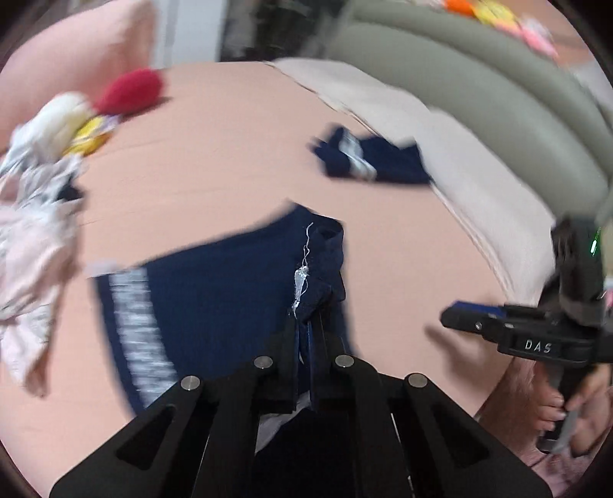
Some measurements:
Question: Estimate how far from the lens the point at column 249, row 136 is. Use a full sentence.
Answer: The point at column 249, row 136 appears at a camera distance of 38.0 centimetres.

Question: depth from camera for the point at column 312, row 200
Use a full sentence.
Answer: Seen from the camera, the point at column 312, row 200 lies at a depth of 30.8 centimetres.

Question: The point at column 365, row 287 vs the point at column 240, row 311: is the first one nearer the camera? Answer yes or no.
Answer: no

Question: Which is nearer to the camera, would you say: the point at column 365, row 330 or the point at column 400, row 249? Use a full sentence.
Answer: Comparing the point at column 365, row 330 with the point at column 400, row 249, the nearer to the camera is the point at column 365, row 330.

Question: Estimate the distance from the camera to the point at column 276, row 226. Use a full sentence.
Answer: The point at column 276, row 226 is at a depth of 25.5 centimetres.

